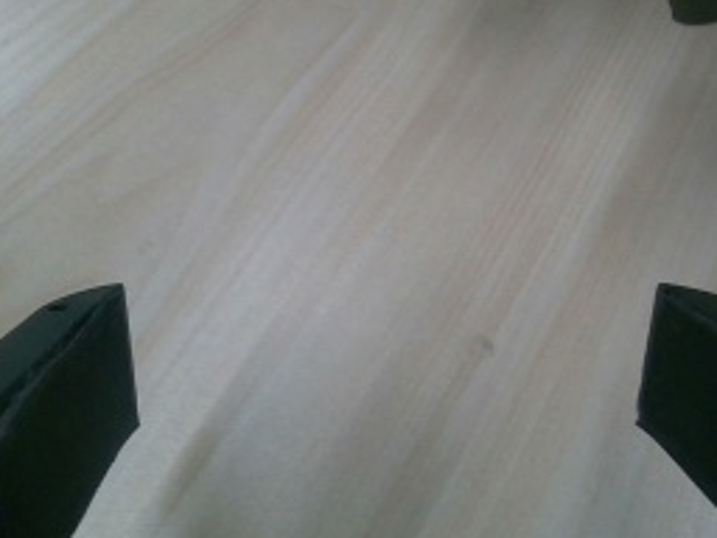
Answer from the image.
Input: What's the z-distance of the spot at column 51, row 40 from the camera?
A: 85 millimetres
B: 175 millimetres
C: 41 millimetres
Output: B
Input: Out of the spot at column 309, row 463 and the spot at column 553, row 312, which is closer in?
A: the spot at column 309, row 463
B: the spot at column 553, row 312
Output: A
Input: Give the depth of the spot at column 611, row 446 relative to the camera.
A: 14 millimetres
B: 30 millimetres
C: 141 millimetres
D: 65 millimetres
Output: C
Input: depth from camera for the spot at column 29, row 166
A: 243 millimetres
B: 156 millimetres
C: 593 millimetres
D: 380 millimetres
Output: B
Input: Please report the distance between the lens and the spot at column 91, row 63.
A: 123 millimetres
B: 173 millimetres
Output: B
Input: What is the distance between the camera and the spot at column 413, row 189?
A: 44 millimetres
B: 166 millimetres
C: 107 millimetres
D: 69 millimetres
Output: B
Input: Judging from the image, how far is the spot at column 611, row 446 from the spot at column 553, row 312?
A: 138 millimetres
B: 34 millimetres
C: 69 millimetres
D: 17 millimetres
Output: B
